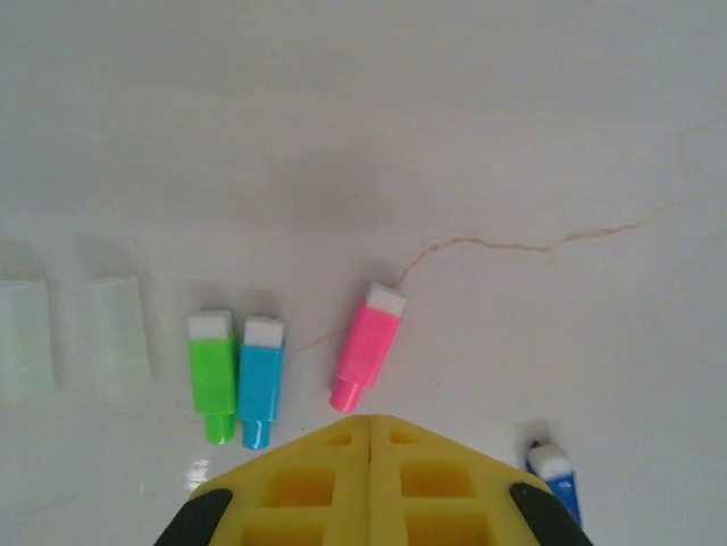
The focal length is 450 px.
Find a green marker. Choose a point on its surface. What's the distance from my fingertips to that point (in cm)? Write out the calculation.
Where the fingertips would meet: at (371, 438), depth ≈ 9.4 cm
Green marker: at (212, 340), depth ≈ 13.1 cm
Ahead = object depth − fingertip depth = 13.1 − 9.4 = 3.7 cm
Right of the fingertips ≈ -4.6 cm
Down from the fingertips ≈ -1.5 cm
Total distance = √(ahead² + right² + down²) = √(3.7² + (-4.6)² + (-1.5)²) = 6.1 cm
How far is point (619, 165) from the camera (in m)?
0.141
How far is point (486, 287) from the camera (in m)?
0.145
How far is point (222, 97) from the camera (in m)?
0.128
